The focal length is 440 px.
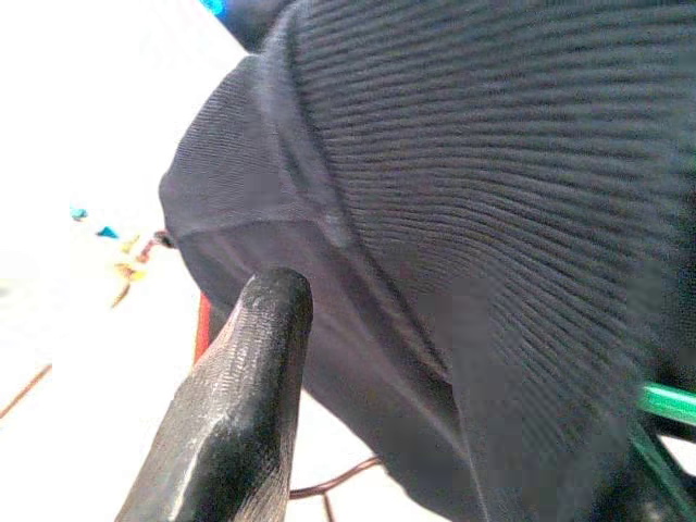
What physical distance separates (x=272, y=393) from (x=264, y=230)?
6.8 centimetres

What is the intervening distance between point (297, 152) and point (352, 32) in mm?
26

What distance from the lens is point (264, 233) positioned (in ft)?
0.414

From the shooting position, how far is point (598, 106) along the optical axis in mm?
64

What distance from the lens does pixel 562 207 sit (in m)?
0.061

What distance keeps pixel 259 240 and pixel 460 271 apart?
0.074 m

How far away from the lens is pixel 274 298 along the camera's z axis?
0.260 feet

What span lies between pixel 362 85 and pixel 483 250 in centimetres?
3.2

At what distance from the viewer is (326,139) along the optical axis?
7.8 cm

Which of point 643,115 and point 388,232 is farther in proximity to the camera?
point 388,232

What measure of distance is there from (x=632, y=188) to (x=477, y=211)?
22 millimetres

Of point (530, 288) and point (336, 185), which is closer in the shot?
point (530, 288)

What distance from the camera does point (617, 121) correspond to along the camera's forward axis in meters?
0.063

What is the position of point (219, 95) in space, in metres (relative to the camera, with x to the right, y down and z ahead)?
(-0.033, -0.041, 0.109)

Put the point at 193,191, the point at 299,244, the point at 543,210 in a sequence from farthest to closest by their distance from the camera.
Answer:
the point at 193,191
the point at 299,244
the point at 543,210

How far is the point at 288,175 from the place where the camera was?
0.305 feet

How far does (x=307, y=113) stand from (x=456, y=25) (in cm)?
3.0

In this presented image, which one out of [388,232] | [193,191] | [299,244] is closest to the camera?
[388,232]

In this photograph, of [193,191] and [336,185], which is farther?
[193,191]

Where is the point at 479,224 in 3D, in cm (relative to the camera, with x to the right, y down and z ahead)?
(1.9, -0.5, 6.6)

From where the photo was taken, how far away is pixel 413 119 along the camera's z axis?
2.58 inches

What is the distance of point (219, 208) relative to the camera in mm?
139

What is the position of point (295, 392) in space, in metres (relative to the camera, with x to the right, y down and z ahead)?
(-0.009, 0.022, 0.073)
